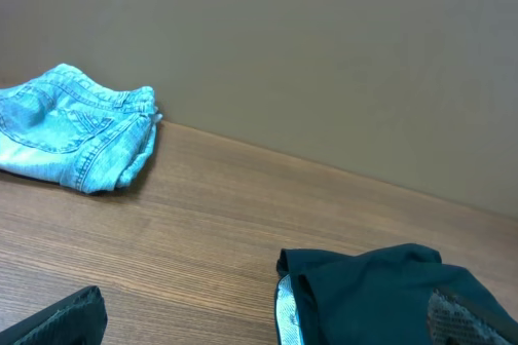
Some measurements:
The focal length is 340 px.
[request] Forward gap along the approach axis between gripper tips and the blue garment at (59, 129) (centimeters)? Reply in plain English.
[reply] To be level with the blue garment at (59, 129), the gripper must still advance 33.7 cm.
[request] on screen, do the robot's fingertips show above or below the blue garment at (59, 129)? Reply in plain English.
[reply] In the picture, the robot's fingertips are below the blue garment at (59, 129).
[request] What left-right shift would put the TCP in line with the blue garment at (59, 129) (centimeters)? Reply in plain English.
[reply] The lateral move that lines the hand up with the blue garment at (59, 129) is 26.7 cm to the left.
